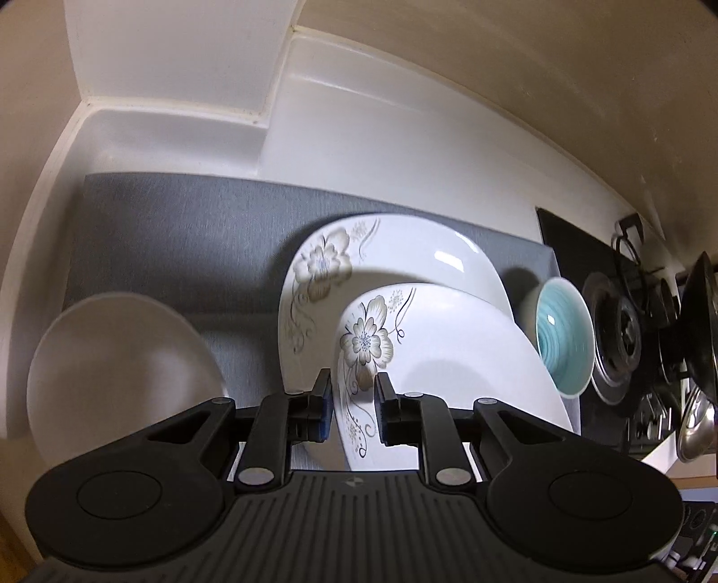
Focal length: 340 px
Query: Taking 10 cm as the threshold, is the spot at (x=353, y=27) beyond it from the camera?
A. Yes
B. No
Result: A
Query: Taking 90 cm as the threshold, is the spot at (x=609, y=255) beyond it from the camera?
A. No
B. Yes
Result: A
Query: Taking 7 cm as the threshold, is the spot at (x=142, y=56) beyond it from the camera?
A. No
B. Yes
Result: B
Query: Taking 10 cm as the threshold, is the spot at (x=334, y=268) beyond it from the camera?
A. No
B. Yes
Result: B
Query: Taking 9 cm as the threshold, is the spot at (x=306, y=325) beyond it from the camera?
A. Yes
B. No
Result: A
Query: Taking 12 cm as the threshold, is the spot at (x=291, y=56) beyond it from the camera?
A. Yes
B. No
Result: A
